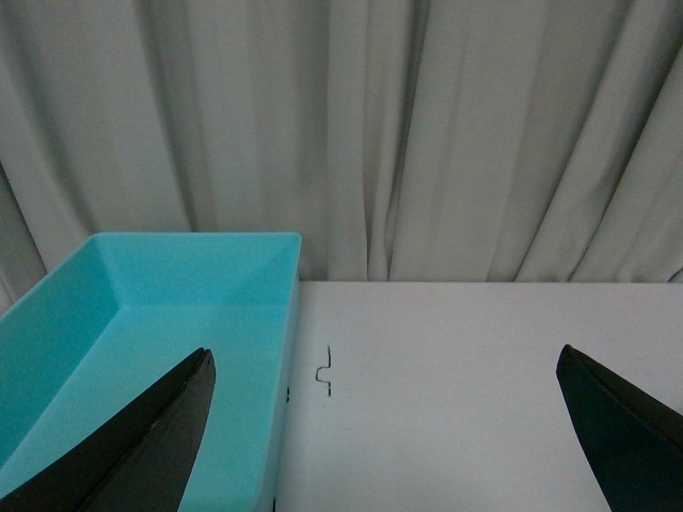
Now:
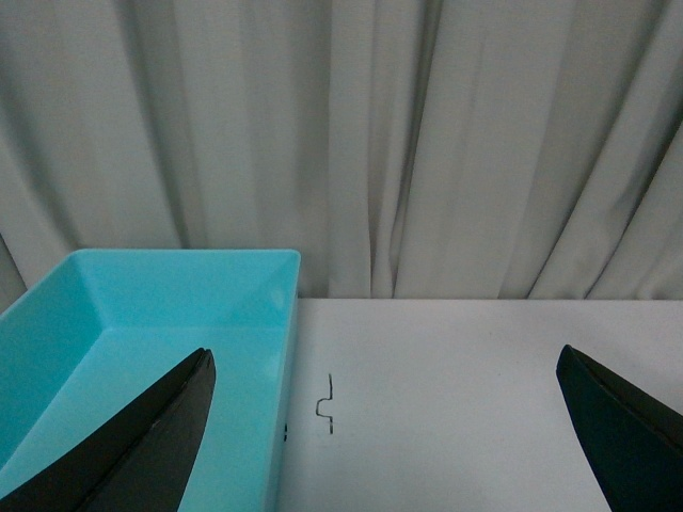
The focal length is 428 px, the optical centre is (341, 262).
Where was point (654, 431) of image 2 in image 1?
on the gripper
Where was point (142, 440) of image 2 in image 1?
on the gripper
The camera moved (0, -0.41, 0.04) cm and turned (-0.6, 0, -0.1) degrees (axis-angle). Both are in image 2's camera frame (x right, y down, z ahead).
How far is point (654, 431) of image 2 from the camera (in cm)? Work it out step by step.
Match in image 1: it moves with the camera, so can't triangulate
Estimated depth ~ 7.3 cm
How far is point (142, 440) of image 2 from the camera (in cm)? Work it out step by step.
Match in image 1: it moves with the camera, so can't triangulate
Estimated depth ~ 7.0 cm
